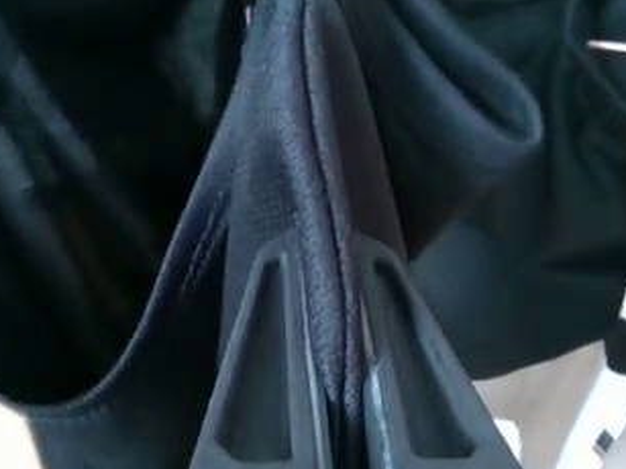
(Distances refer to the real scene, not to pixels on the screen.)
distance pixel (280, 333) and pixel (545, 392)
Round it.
Close to 42 inches.

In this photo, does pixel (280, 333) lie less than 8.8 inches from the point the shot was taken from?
yes

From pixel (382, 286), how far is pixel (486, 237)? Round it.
Best guess: 19 inches.

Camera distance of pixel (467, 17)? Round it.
It's 18 inches away.

